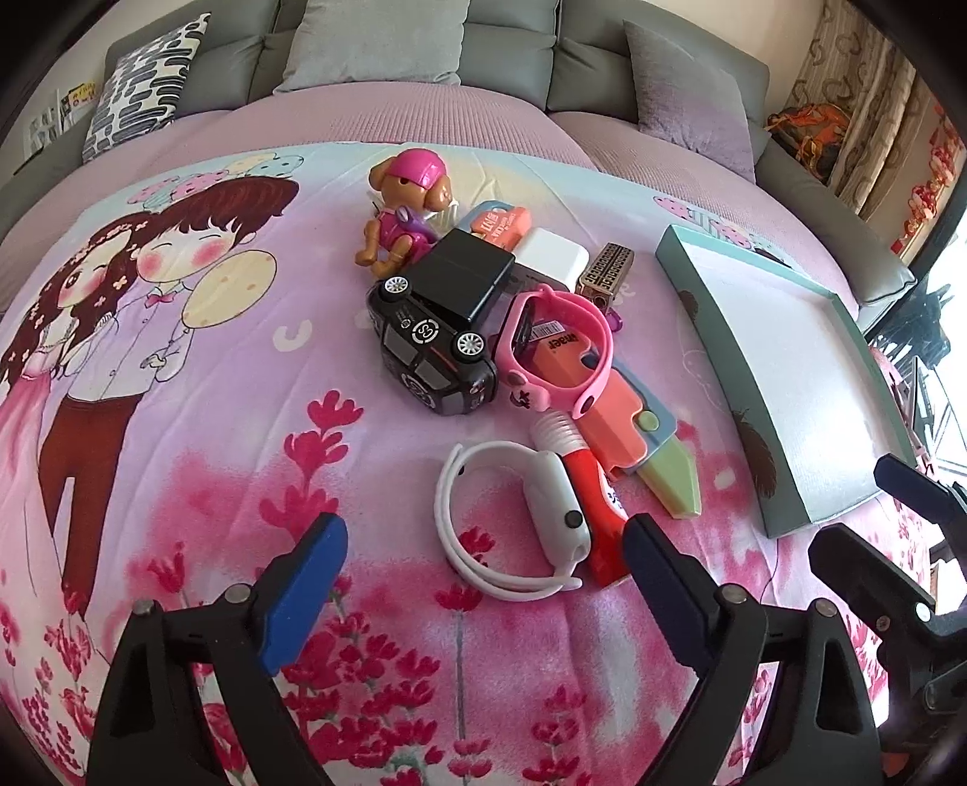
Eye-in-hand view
**Scanning the photo from the right edge inward, does the pink watch show up later than the black toy car?**
No

**If the photo were a map with north at the top, would the black toy car be north of the white smartwatch?**
Yes

**Which side of the photo, top or bottom, should a crop start from so that the pink watch disappears before the white smartwatch?**
Top

**Suppose the black toy car is rotated so it points at the pink watch. Does it then point left or right in the camera's view?**
Right

